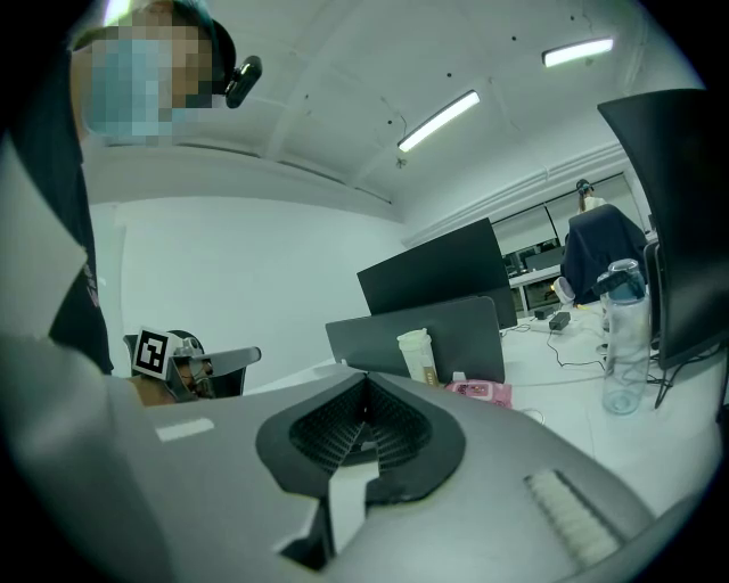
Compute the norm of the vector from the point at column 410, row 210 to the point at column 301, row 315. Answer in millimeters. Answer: About 2896 mm apart.
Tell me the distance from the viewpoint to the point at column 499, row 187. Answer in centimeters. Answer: I'd estimate 198.2 cm.
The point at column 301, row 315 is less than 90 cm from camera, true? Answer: No.
